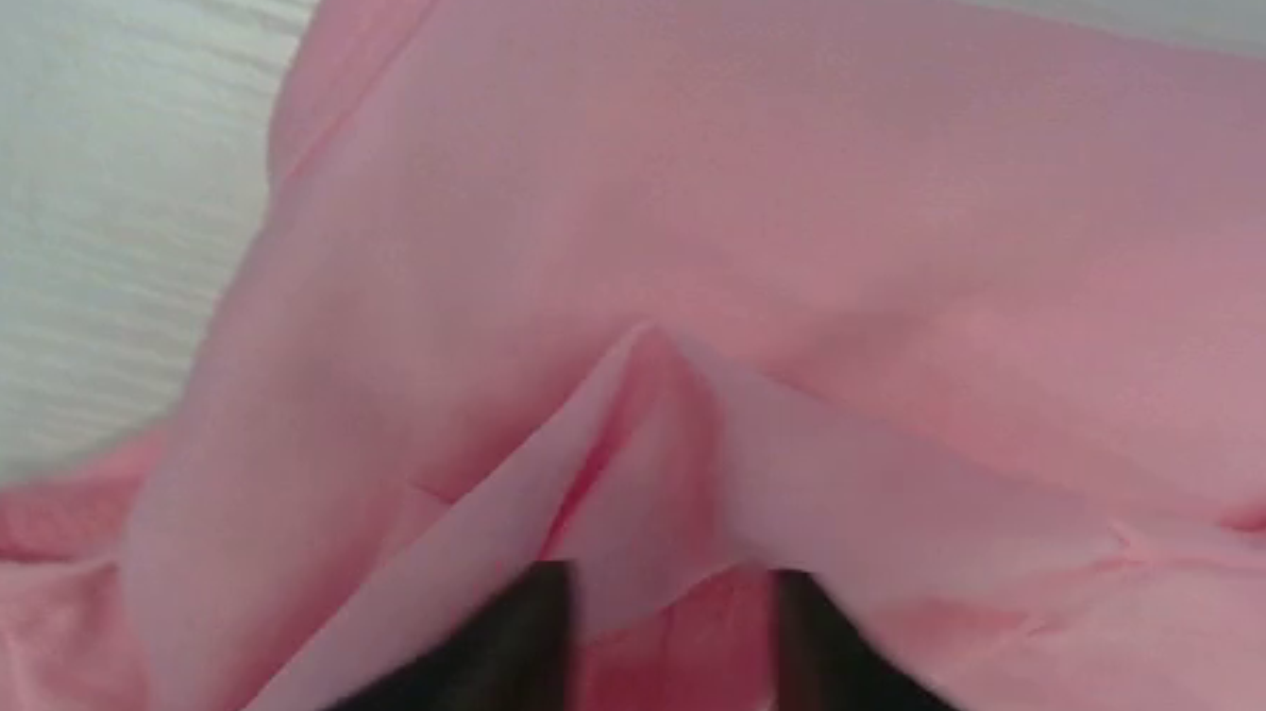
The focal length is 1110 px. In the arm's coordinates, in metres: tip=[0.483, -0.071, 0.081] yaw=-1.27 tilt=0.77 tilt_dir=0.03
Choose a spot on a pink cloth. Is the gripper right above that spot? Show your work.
Pink cloth: at (1179, 389)
Spot straight below the gripper: (619, 531)
Offset right in the image ≈ 0.110 m
Offset up in the image ≈ 0.023 m
Image right, in the arm's axes = (cos(yaw), sin(yaw)) = (cos(-1.27), sin(-1.27)) = (0.296, -0.955)
Image up, in the arm's axes = (-sin(yaw), cos(yaw)) = (0.955, 0.296)
Move = offset right × image right + offset up × image up = 0.110 × (0.296, -0.955) + 0.023 × (0.955, 0.296) = (0.055, -0.098) m
Target = tip + move = (0.483, -0.071) + (0.055, -0.098) = (0.538, -0.169) m
Length of the move = √(0.055² + (-0.098)²) = 0.112 m
Lined up (within 0.02 m)? 0.112 ≥ 0.02, so no
